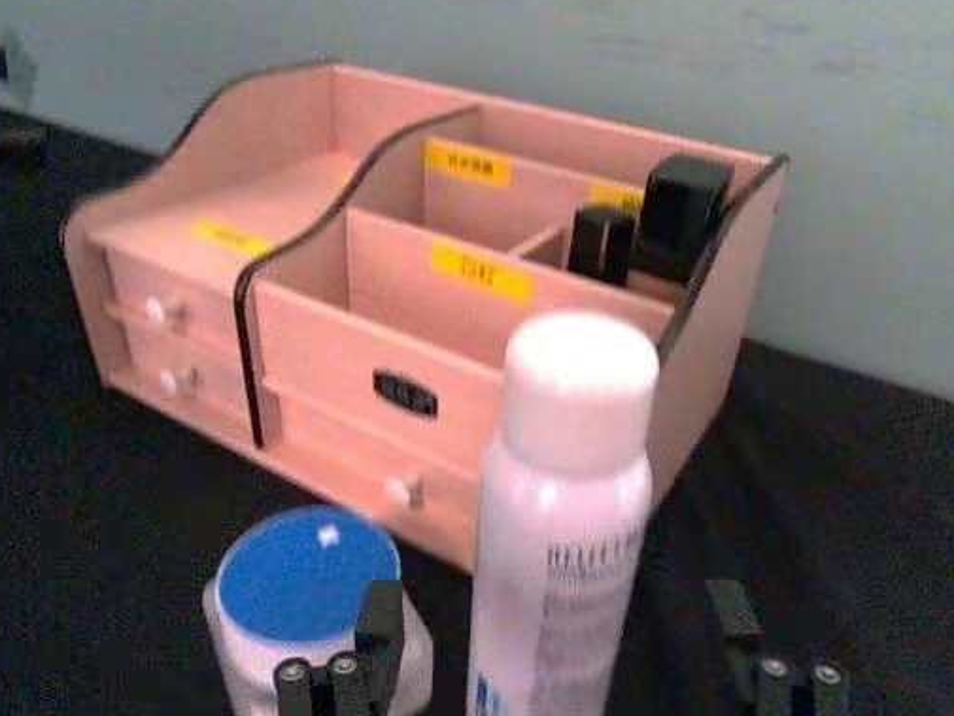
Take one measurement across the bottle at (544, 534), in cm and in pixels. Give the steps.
True size: about 4.1 cm
Edges: (479, 528), (642, 544)
Size in the image = sqrt((642 - 479)^2 + (544 - 528)^2) = 164 px
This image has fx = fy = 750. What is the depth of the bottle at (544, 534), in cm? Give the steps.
Distance = focal length * true size / size in the image = 750 * 4.1 / 164 = 18.7 cm
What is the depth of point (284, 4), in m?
0.56
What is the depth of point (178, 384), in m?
0.36
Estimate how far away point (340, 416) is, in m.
0.31
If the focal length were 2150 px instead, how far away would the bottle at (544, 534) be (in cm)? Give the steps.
Distance = focal length * true size / size in the image = 2150 * 4.1 / 164 = 53.8 cm
